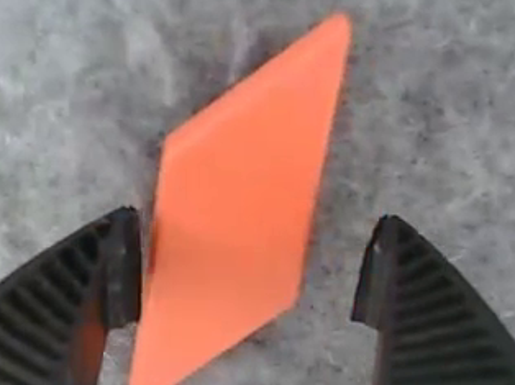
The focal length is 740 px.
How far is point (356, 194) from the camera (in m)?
0.134
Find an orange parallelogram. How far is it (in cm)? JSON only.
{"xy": [241, 166], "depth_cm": 12.0}
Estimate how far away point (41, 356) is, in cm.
9.4
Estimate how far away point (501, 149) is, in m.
0.134
